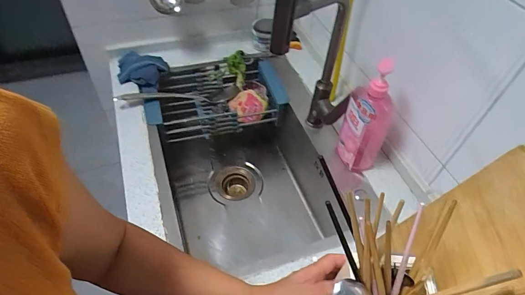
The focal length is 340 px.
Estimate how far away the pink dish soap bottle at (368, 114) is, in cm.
70.1
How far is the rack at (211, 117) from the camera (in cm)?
97.1
